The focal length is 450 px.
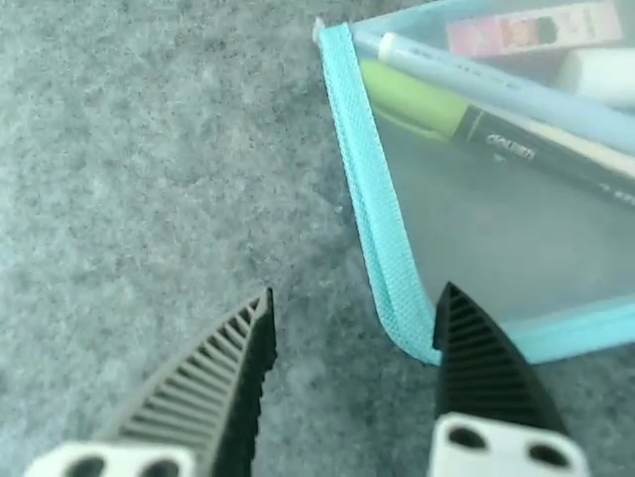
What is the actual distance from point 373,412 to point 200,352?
80 millimetres

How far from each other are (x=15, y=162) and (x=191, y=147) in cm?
8.1

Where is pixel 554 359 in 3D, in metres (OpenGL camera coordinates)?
(0.075, -0.037, -0.143)

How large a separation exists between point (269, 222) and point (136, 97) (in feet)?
0.280

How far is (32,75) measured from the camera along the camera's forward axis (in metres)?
0.210

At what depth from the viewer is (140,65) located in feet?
0.671

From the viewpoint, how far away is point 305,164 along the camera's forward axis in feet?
0.606

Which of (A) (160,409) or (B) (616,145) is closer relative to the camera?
(A) (160,409)

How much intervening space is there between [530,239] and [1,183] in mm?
220

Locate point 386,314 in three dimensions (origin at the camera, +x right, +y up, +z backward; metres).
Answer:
(0.024, -0.025, -0.157)

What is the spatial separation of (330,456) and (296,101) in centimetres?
14.0

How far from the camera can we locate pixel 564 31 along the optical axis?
0.181 m

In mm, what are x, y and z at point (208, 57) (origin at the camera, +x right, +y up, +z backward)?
(-49, 83, -202)

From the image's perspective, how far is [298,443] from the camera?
16.0 centimetres

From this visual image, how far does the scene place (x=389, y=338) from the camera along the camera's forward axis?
16.4 centimetres

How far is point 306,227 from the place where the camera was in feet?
0.585

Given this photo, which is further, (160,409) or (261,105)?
(261,105)

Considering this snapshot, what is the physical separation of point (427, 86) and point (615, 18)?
8.1cm

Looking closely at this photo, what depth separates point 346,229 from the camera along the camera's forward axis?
17.6 centimetres

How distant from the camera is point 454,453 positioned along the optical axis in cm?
7.1
